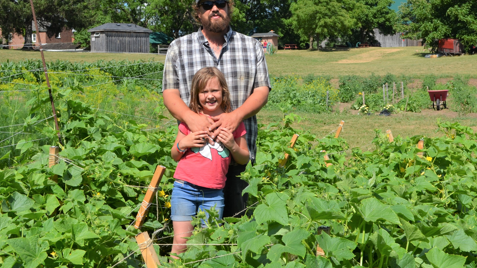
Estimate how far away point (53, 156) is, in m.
2.984
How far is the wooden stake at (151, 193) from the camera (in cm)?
263.9
